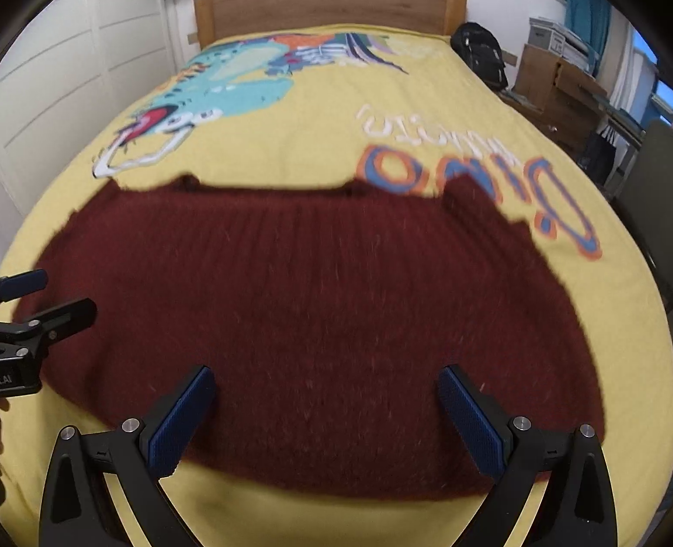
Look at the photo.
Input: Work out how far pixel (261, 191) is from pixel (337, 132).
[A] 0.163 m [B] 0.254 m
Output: A
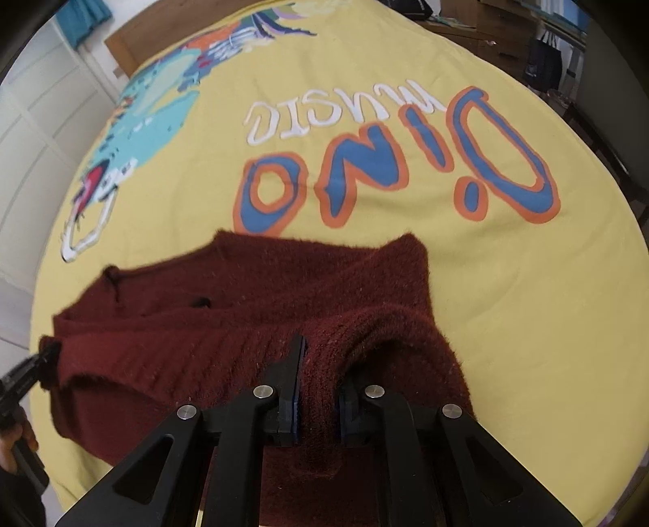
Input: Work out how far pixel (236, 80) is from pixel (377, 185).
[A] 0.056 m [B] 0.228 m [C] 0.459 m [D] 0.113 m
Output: C
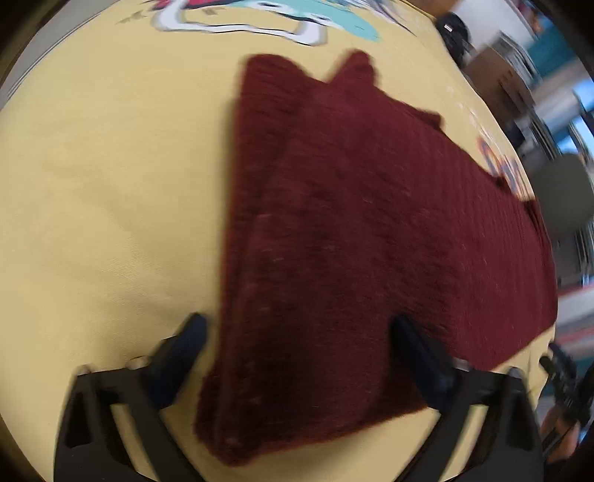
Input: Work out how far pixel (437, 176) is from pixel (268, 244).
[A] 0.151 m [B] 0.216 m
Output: A
